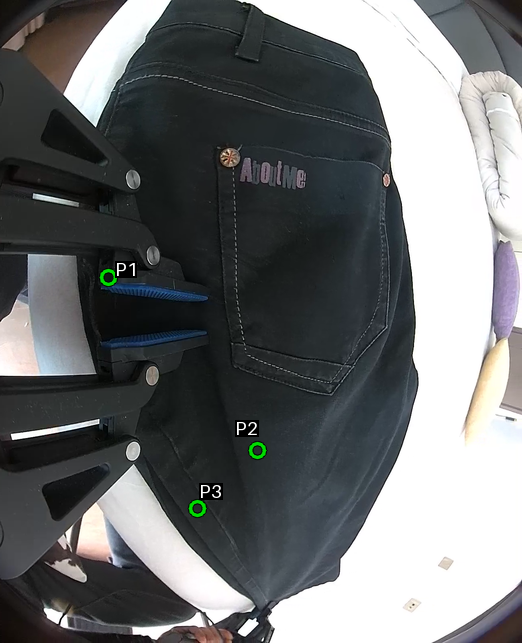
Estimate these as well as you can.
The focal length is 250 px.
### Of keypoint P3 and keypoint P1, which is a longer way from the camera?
Keypoint P3 is the more distant one.

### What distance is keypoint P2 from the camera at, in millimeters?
That's 138 millimetres.

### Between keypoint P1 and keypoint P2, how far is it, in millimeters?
I get 126 millimetres.

